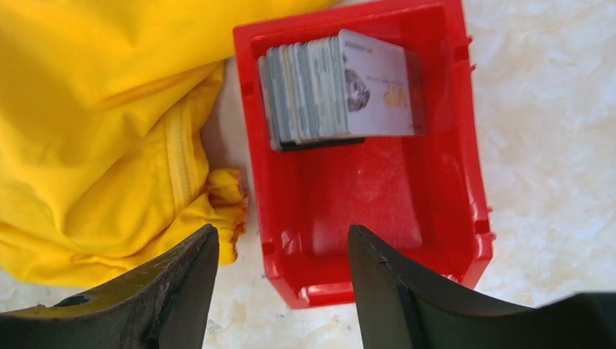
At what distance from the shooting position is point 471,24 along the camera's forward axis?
257 millimetres

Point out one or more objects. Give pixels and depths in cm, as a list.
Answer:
- credit cards (341,85): 19.8 cm
- red bin (441,220): 23.8 cm

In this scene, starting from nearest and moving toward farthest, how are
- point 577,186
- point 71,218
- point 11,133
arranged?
point 11,133
point 71,218
point 577,186

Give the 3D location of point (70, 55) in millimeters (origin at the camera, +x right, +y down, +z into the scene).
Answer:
(-143, -72, 212)

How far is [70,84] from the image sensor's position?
0.697ft

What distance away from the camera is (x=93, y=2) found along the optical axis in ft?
0.70

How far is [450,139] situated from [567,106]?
11.3 centimetres

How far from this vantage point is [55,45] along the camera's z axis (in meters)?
0.21

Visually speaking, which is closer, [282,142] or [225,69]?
[282,142]

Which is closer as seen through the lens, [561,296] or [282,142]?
[282,142]

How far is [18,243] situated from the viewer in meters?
0.26

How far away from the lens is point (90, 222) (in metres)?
0.22

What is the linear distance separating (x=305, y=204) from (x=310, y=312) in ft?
0.28

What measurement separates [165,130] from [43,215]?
0.09 meters

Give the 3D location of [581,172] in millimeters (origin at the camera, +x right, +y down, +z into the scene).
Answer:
(188, -1, 254)

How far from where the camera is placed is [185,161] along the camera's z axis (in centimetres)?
23.6

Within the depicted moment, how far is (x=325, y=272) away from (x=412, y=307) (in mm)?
181

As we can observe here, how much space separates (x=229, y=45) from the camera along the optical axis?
0.23m
